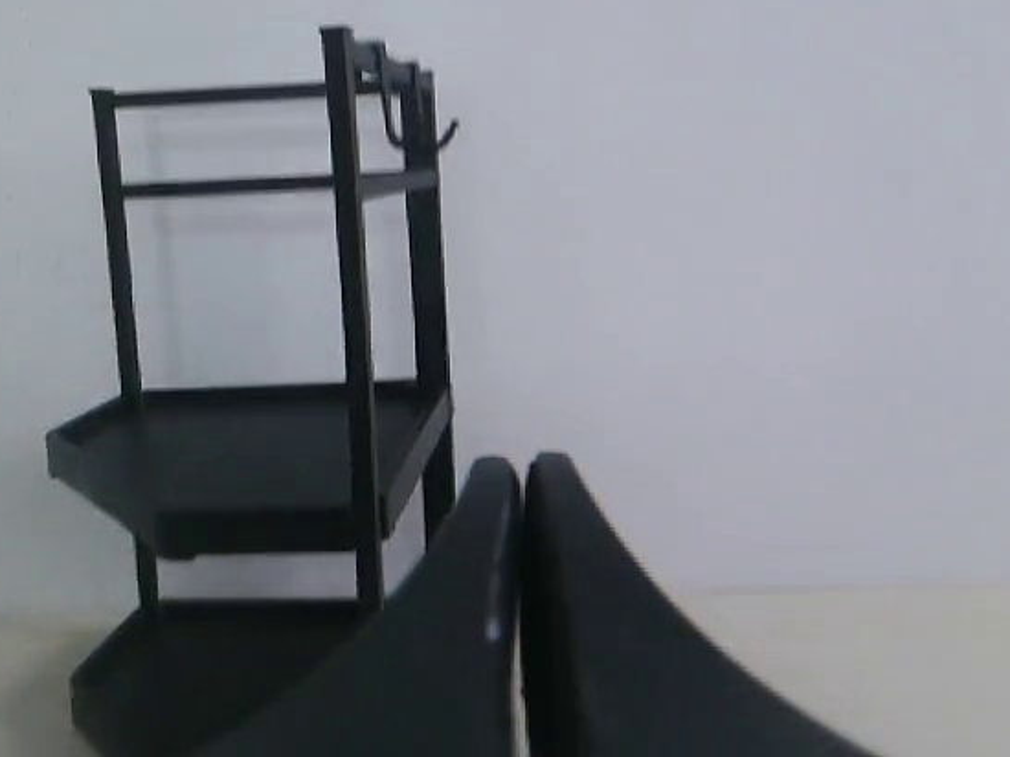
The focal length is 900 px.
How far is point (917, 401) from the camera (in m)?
0.67
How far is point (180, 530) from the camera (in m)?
0.42
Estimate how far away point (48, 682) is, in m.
0.61
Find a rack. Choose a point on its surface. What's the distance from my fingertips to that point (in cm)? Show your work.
Where the fingertips would meet: at (524, 520), depth ≈ 12.0 cm
Rack: at (303, 467), depth ≈ 47.3 cm
Ahead = object depth - fingertip depth = 47.3 - 12.0 = 35.3 cm
Right of the fingertips ≈ -11.6 cm
Down from the fingertips ≈ 6.6 cm
Straight-line distance = √(ahead² + right² + down²) = √(35.3² + (-11.6)² + 6.6²) = 37.7 cm
